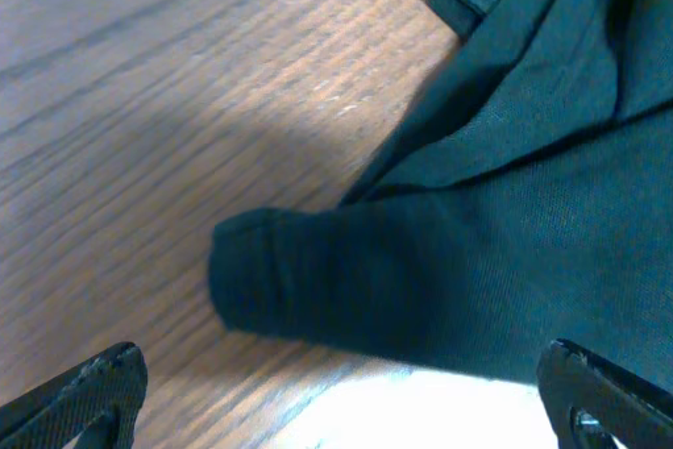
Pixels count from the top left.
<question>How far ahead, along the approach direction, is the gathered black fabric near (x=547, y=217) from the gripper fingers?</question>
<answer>0.059 m along the approach axis.</answer>
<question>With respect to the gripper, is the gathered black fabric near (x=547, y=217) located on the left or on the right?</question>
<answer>Right for the gathered black fabric near (x=547, y=217).</answer>
